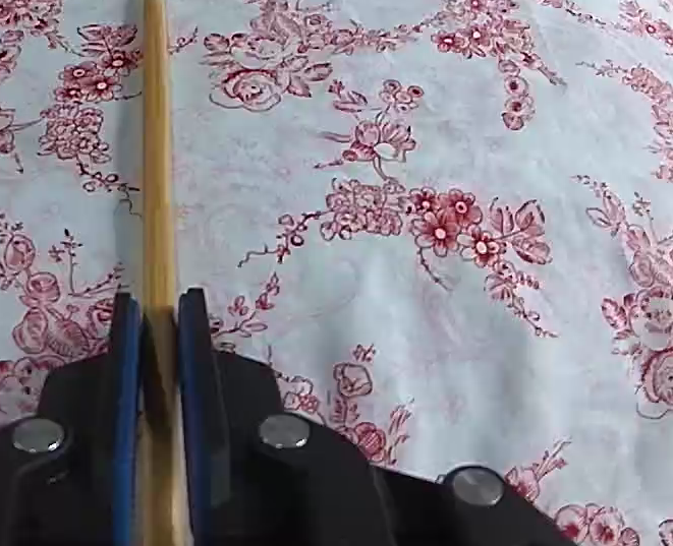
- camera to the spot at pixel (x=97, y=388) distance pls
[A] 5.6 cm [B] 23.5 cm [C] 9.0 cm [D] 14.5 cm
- C
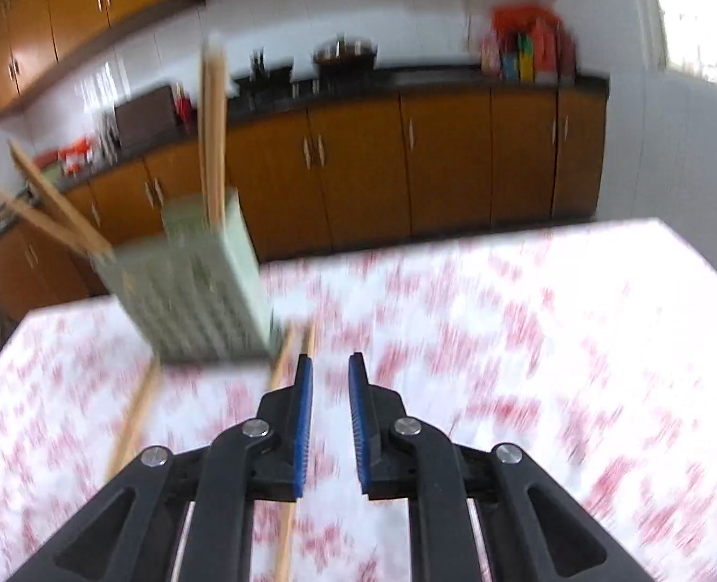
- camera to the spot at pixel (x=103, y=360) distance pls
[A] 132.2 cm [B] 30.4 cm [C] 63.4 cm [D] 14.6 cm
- B
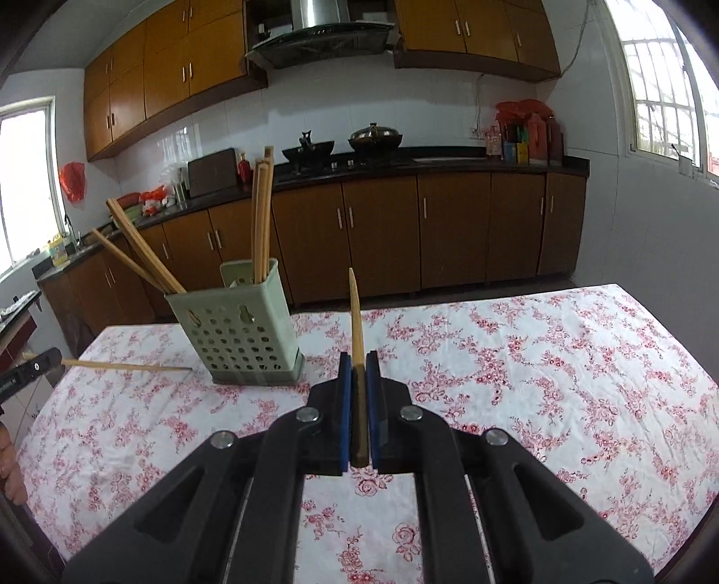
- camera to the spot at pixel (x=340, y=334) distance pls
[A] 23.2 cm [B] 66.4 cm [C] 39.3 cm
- C
